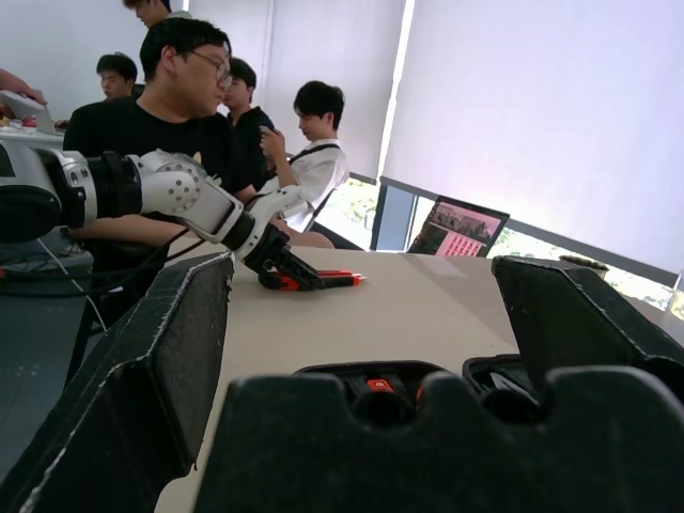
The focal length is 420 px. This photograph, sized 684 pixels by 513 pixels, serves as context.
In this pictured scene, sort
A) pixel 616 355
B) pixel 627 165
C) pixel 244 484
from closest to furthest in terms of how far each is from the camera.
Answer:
pixel 244 484 < pixel 616 355 < pixel 627 165

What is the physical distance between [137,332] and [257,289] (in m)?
0.461

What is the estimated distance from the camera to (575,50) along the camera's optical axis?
1.012m

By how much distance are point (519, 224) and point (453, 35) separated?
2.304 ft

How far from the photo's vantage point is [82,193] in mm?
360

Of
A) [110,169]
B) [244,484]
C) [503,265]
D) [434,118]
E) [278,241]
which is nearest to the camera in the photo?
[244,484]

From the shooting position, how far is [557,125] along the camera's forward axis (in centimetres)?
104.7

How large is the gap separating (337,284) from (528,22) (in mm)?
1004

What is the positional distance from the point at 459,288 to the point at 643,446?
0.624 m

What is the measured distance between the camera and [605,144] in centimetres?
94.5

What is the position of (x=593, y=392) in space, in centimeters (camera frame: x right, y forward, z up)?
(2.9, 4.7, -1.6)

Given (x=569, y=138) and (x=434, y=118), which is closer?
(x=569, y=138)

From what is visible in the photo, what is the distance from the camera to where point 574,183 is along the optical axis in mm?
1000

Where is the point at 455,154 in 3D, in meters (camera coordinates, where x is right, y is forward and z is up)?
(0.373, 1.346, 0.308)

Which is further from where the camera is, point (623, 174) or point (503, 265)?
point (623, 174)

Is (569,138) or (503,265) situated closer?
(503,265)

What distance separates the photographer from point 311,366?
34.7 centimetres

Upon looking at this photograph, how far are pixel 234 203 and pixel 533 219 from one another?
2.852 feet

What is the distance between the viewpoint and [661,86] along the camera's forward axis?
0.860m

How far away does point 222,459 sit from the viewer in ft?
0.135

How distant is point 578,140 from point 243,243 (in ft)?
2.920

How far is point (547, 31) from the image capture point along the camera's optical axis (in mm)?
1078

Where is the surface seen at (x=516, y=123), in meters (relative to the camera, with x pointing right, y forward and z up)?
(0.486, 1.152, 0.349)
